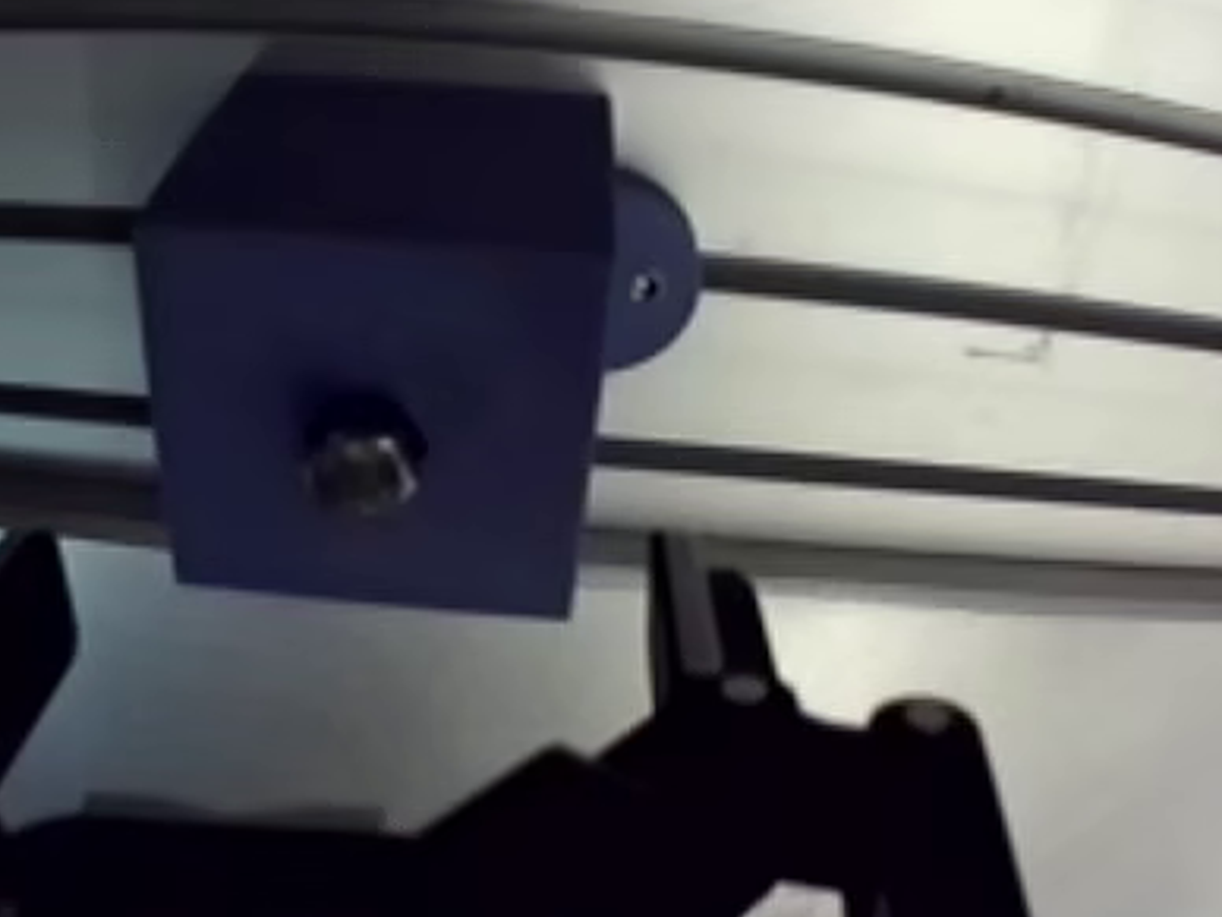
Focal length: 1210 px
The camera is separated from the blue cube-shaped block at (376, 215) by 0.182m.
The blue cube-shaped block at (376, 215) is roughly 0.072m across.
